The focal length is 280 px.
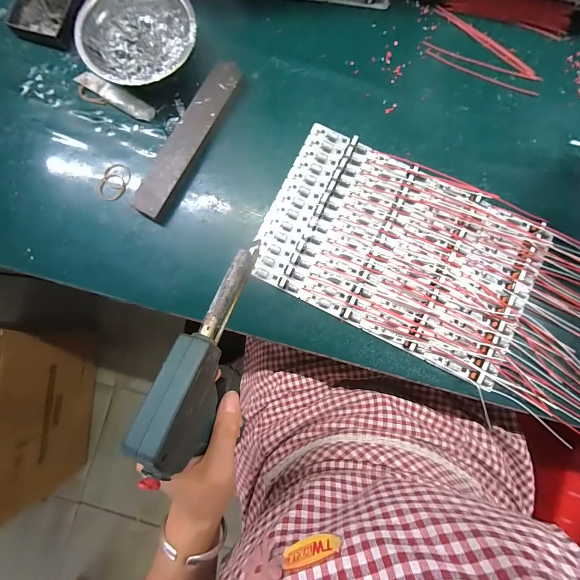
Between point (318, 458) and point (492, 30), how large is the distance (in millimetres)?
562

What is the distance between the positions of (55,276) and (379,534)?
0.385m

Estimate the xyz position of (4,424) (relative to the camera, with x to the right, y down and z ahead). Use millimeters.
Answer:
(-671, 316, 669)

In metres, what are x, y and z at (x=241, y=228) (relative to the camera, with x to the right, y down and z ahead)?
(-0.054, -0.069, 0.320)

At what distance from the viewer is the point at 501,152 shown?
1.101 feet

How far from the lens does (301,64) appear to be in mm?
342

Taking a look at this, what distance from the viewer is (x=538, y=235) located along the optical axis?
1.015 feet

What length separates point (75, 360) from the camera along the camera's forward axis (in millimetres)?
898

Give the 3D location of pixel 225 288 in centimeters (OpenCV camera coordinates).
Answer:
(-5.1, -0.1, 22.3)

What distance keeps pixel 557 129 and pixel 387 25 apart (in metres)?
0.238

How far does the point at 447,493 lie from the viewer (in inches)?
8.63

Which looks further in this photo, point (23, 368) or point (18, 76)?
point (23, 368)

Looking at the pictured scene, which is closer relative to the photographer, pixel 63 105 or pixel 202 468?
pixel 202 468

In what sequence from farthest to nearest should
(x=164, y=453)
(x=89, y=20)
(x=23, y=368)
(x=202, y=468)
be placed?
1. (x=23, y=368)
2. (x=89, y=20)
3. (x=202, y=468)
4. (x=164, y=453)

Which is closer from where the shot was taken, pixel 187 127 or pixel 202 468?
pixel 202 468

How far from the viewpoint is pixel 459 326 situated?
30.5 centimetres

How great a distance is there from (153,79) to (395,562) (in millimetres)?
457

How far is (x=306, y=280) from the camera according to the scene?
1.035 ft

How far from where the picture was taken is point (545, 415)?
0.299 meters

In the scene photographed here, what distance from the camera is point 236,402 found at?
24.0cm

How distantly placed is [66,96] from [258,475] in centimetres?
53.8

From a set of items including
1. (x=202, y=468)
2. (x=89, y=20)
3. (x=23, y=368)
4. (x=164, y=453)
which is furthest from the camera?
(x=23, y=368)

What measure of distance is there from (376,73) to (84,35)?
329mm
